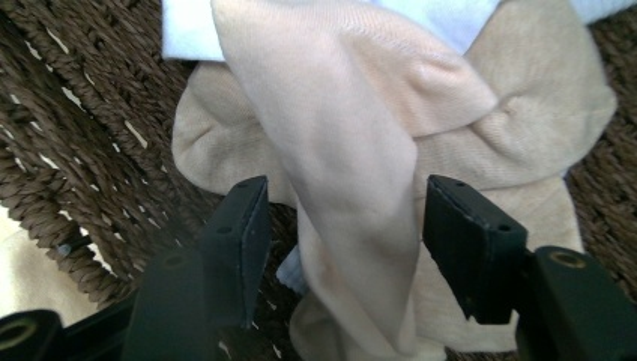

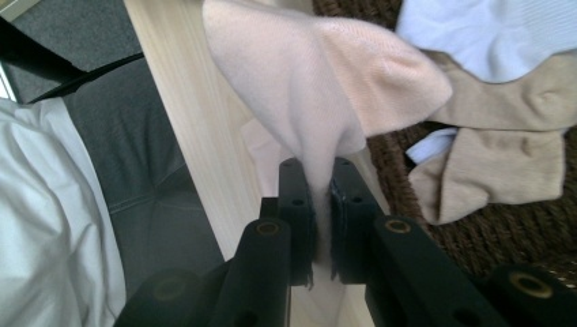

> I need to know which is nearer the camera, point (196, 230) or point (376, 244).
point (376, 244)
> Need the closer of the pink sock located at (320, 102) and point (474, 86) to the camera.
the pink sock located at (320, 102)
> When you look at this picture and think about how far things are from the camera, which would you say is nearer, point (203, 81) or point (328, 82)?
point (328, 82)
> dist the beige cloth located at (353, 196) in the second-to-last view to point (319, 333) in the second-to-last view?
2.9 in
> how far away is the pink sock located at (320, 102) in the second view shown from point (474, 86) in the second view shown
8.7 in
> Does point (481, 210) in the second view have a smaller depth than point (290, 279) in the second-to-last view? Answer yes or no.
no
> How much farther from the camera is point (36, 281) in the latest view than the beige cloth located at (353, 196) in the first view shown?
9.4 in
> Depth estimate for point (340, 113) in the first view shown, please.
3.8 in
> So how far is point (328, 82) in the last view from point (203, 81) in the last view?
10.1 in
